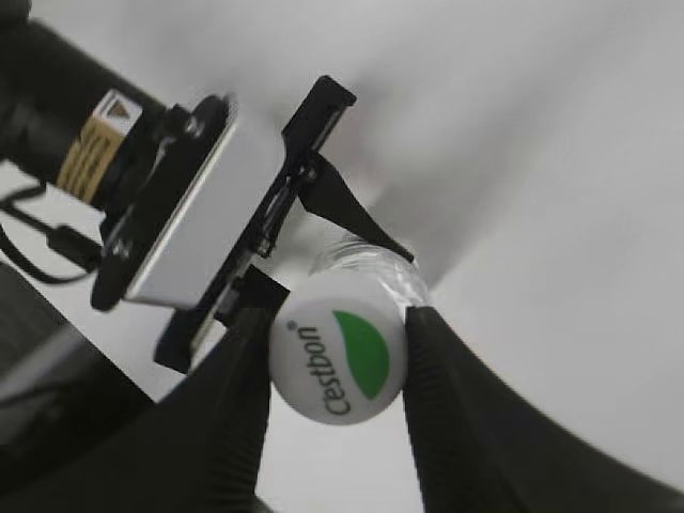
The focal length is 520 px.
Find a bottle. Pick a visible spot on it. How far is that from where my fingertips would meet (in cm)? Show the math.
Where the fingertips would meet: at (339, 347), depth: about 12.1 cm
Bottle: at (338, 333), depth: about 10.7 cm
Forward = object depth - fingertip depth = 10.7 - 12.1 = -1.4 cm
Right of the fingertips: about 0.0 cm
Down from the fingertips: about -0.6 cm
Distance = sqrt(forward^2 + right^2 + down^2) = sqrt((-1.4)^2 + 0.0^2 + (-0.6)^2) = 1.5 cm
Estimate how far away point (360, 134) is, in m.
0.335
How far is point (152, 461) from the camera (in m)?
0.066
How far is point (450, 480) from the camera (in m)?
0.079
